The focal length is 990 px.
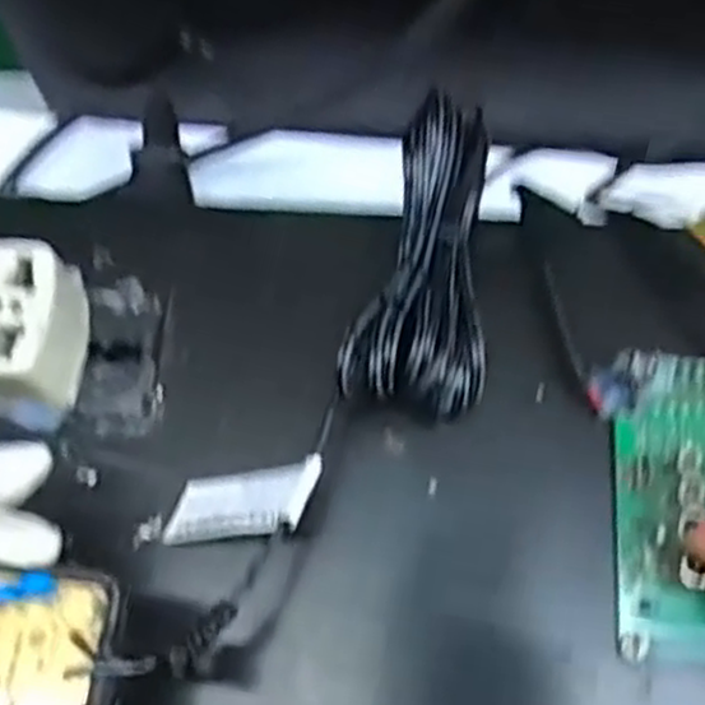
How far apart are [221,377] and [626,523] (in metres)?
0.119

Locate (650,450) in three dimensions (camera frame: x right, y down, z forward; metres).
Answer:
(0.081, 0.027, 0.268)

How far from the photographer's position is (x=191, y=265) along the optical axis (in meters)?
0.297

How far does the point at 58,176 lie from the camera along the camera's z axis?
14.48 inches

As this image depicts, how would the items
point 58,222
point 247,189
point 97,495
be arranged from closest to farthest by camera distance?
point 97,495, point 58,222, point 247,189

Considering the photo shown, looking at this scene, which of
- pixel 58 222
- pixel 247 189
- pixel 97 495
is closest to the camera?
pixel 97 495

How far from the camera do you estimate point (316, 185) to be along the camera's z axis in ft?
1.161

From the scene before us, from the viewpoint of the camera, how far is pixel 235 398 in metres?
0.284

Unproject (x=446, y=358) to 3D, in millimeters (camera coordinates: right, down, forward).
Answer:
(25, 2, 266)

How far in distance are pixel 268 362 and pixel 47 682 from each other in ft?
0.357

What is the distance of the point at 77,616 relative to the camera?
21.4 centimetres

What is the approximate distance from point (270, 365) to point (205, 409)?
22mm

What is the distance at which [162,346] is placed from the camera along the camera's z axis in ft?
0.947

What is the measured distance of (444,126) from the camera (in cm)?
28.2

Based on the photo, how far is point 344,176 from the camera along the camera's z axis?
0.354m

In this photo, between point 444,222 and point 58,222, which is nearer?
point 444,222

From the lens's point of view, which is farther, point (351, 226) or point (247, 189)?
point (247, 189)

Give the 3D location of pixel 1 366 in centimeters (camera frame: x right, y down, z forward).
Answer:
(-8.8, 0.4, 25.4)

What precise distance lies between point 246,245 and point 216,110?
0.295 feet

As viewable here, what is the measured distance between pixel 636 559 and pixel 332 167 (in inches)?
6.82

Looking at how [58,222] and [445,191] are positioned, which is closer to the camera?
[445,191]

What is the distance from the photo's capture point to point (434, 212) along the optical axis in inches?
10.91

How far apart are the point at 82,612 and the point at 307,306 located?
11.3cm
